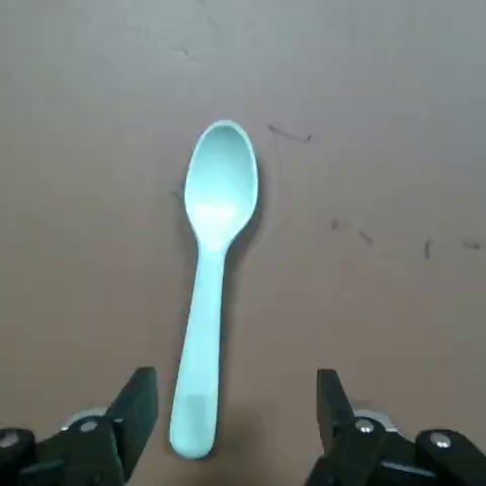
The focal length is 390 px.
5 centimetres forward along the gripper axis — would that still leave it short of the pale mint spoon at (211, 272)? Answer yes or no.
no
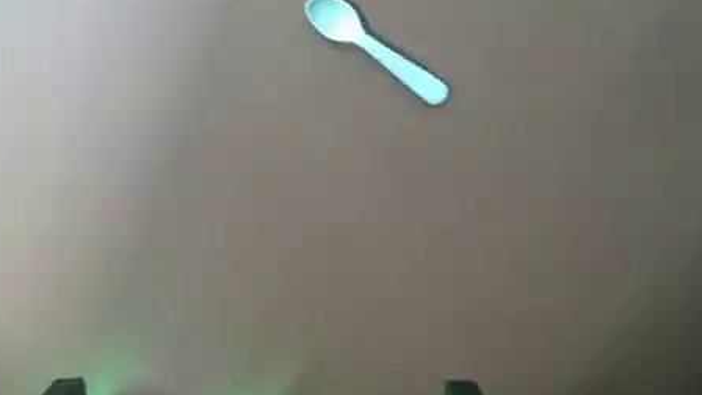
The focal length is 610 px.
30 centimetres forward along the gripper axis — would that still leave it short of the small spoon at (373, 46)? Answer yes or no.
yes
